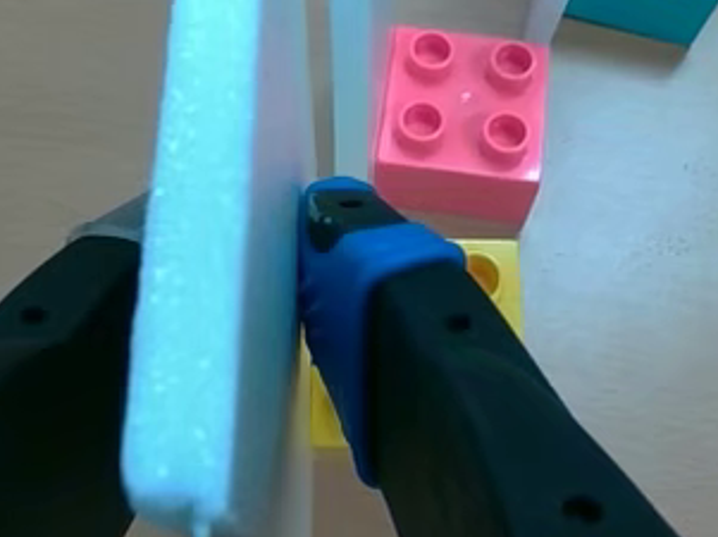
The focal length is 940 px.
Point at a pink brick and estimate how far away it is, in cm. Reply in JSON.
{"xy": [461, 113], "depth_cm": 18.9}
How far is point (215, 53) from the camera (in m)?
0.08
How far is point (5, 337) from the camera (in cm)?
8.6
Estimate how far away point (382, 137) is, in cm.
18.5
